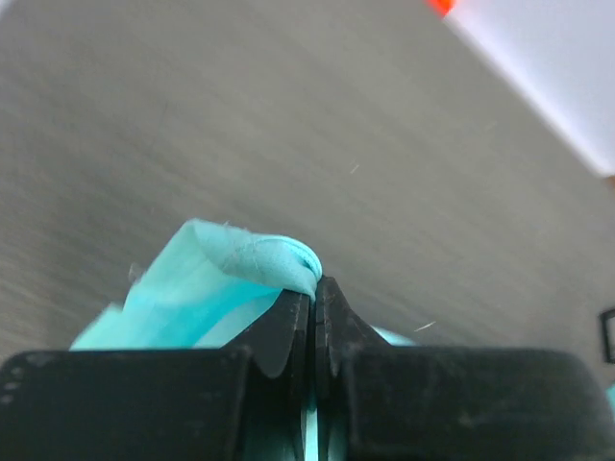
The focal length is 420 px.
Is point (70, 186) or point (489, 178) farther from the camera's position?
point (489, 178)

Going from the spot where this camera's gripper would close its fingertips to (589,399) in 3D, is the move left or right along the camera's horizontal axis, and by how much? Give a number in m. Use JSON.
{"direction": "right", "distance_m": 0.021}

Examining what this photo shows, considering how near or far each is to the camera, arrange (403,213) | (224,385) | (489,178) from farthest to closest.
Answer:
(489,178) > (403,213) > (224,385)

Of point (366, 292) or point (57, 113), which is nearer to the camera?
point (57, 113)

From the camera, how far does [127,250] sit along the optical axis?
0.993ft

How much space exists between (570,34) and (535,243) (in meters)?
0.245

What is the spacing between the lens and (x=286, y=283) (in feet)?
0.440

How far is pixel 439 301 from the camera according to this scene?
0.433m

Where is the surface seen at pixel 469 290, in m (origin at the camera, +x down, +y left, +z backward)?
(0.067, -0.180, -0.455)

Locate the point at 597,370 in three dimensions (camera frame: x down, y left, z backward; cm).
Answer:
(19.2, -39.8, -55.4)

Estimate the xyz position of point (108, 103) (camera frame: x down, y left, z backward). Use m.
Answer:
(-0.093, 0.146, -0.306)

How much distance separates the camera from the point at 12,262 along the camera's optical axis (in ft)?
0.891

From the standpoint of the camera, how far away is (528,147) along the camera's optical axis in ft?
1.731

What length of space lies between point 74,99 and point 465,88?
0.404m

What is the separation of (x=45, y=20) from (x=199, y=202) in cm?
16.3

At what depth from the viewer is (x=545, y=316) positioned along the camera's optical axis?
51.1 cm

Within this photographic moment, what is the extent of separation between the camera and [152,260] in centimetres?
31.0

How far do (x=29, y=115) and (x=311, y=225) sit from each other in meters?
0.224

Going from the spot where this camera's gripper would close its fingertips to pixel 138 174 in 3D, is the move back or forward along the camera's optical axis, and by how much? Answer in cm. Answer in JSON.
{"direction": "forward", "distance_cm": 16.2}

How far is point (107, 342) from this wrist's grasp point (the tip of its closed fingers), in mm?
177

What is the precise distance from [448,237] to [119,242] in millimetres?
323

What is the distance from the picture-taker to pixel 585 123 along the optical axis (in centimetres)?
55.7

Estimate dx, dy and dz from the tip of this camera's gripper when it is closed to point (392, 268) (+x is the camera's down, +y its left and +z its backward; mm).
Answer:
(19, -84, -260)

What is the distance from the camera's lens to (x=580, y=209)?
56.9 centimetres

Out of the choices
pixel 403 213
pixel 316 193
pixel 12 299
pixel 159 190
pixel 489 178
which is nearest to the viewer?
pixel 12 299

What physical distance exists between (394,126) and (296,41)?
128mm

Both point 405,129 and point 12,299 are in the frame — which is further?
point 405,129
